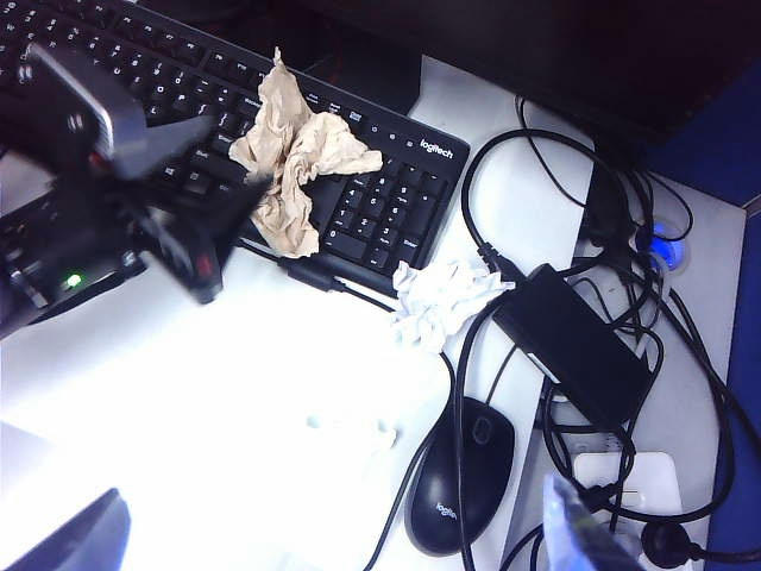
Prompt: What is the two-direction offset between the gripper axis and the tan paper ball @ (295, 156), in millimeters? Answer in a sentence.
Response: Aligning the claw with the tan paper ball @ (295, 156) in the gripper's own frame takes 67 mm left and 49 mm down.

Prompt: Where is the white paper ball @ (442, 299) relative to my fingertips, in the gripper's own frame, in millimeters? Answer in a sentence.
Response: In the gripper's frame, the offset from the fingertips to the white paper ball @ (442, 299) is 45 mm right, 142 mm down and 281 mm forward.

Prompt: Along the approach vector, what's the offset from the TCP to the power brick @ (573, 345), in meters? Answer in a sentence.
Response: To be level with the power brick @ (573, 345), the gripper must still advance 0.281 m.

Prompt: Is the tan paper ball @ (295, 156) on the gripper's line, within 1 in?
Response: no

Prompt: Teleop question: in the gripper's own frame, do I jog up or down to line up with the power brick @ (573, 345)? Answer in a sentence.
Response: In the gripper's frame, the vertical direction toward the power brick @ (573, 345) is down.

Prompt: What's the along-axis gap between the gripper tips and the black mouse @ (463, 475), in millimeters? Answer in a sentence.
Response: Only counting the approach direction, the black mouse @ (463, 475) is forward of the fingertip plane by 181 mm.

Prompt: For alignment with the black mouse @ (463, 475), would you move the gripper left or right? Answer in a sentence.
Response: In the photo, the black mouse @ (463, 475) is found to the right of the gripper.

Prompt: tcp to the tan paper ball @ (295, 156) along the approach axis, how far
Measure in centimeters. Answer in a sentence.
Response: Moving straight along its axis, the tool tip reaches the level of the tan paper ball @ (295, 156) after 33.1 cm.

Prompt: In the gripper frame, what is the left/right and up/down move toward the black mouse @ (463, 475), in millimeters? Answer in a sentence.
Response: To line the gripper up with the black mouse @ (463, 475) in its own frame, it should move 56 mm right and 217 mm down.

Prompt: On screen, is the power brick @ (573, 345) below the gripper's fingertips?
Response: No.

